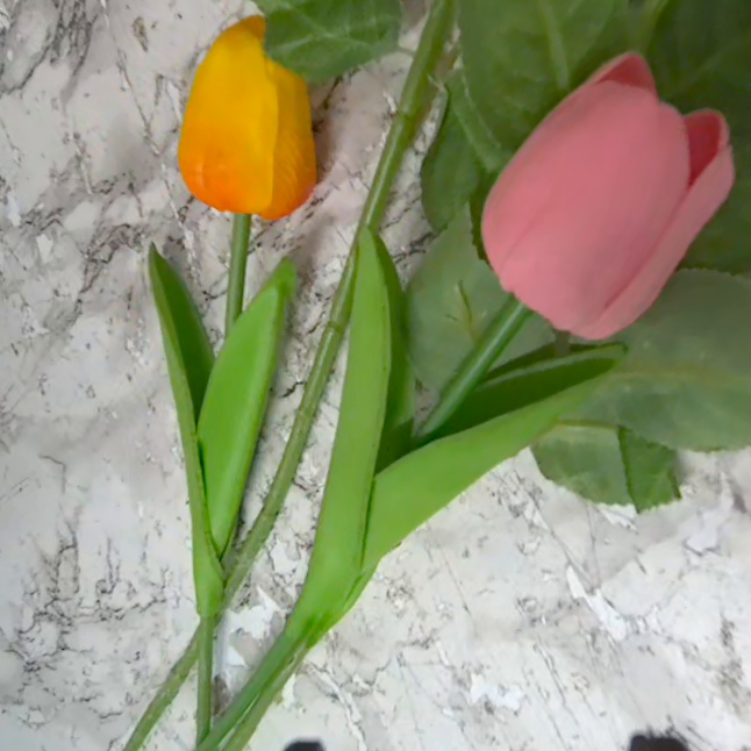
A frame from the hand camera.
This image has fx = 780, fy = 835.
- Would the pink tulip located at <614, 186> have to shift right in the image to move horizontally toward the orange tulip located at <250, 142>?
- No.
- If the robot shifts sideways to the camera's left, does it go away from or toward the pink tulip located at <614, 186>?
- Away from.
- Making a collage where they overlap and the real depth order is kept, which of the orange tulip located at <250, 142> or the pink tulip located at <614, 186> goes in front?
- The pink tulip.
- Would the camera flash's light be weaker by the time it reached the pink tulip located at <614, 186> than at the orange tulip located at <250, 142>?
- No.
